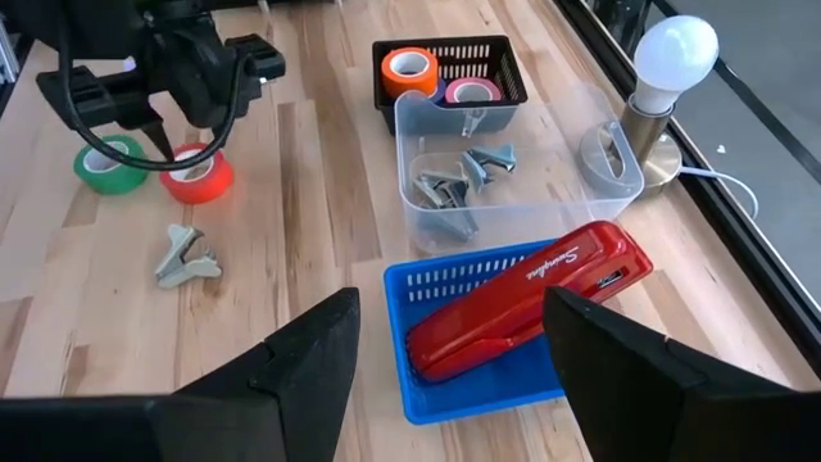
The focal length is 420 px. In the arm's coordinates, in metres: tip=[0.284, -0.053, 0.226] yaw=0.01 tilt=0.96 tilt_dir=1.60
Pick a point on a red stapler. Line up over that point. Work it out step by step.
Red stapler: at (594, 262)
Spot straight below the gripper: (443, 422)
Error right in the image ≈ 0.088 m
Error up in the image ≈ 0.075 m
Image right, in the arm's axes = (cos(yaw), sin(yaw)) = (cos(0.01), sin(0.01)) = (1.000, 0.010)
Image up, in the arm's axes = (-sin(yaw), cos(yaw)) = (-0.010, 1.000)
Move = error right · image right + error up · image up = 0.088 · (1.000, 0.010) + 0.075 · (-0.010, 1.000) = (0.087, 0.076) m
Target = tip + move = (0.284, -0.053) + (0.087, 0.076) = (0.371, 0.023) m
Distance to move = √(0.087² + 0.076²) = 0.116 m
Already lined up (within 0.02 m)? 0.116 ≥ 0.02, so no
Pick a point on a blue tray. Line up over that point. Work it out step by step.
Blue tray: at (511, 383)
Spot straight below the gripper: (443, 422)
Error right in the image ≈ 0.054 m
Error up in the image ≈ 0.038 m
Image right, in the arm's axes = (cos(yaw), sin(yaw)) = (cos(0.01), sin(0.01)) = (1.000, 0.010)
Image up, in the arm's axes = (-sin(yaw), cos(yaw)) = (-0.010, 1.000)
Move = error right · image right + error up · image up = 0.054 · (1.000, 0.010) + 0.038 · (-0.010, 1.000) = (0.054, 0.039) m
Target = tip + move = (0.284, -0.053) + (0.054, 0.039) = (0.338, -0.014) m
Distance to move = √(0.054² + 0.039²) = 0.067 m
Already lined up (within 0.02 m)? 0.067 ≥ 0.02, so no
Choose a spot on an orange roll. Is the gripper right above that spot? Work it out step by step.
Orange roll: at (408, 63)
Spot straight below the gripper: (443, 422)
Error right in the image ≈ -0.028 m
Error up in the image ≈ 0.374 m
Image right, in the arm's axes = (cos(yaw), sin(yaw)) = (cos(0.01), sin(0.01)) = (1.000, 0.010)
Image up, in the arm's axes = (-sin(yaw), cos(yaw)) = (-0.010, 1.000)
Move = error right · image right + error up · image up = -0.028 · (1.000, 0.010) + 0.374 · (-0.010, 1.000) = (-0.032, 0.374) m
Target = tip + move = (0.284, -0.053) + (-0.032, 0.374) = (0.252, 0.321) m
Distance to move = √((-0.032)² + 0.374²) = 0.375 m
Lined up (within 0.02 m)? 0.375 ≥ 0.02, so no
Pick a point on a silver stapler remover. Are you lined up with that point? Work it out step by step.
Silver stapler remover: at (177, 270)
Spot straight below the gripper: (443, 422)
Error right in the image ≈ -0.227 m
Error up in the image ≈ 0.129 m
Image right, in the arm's axes = (cos(yaw), sin(yaw)) = (cos(0.01), sin(0.01)) = (1.000, 0.010)
Image up, in the arm's axes = (-sin(yaw), cos(yaw)) = (-0.010, 1.000)
Move = error right · image right + error up · image up = -0.227 · (1.000, 0.010) + 0.129 · (-0.010, 1.000) = (-0.228, 0.127) m
Target = tip + move = (0.284, -0.053) + (-0.228, 0.127) = (0.056, 0.074) m
Distance to move = √((-0.228)² + 0.127²) = 0.261 m
Lined up (within 0.02 m)? 0.261 ≥ 0.02, so no
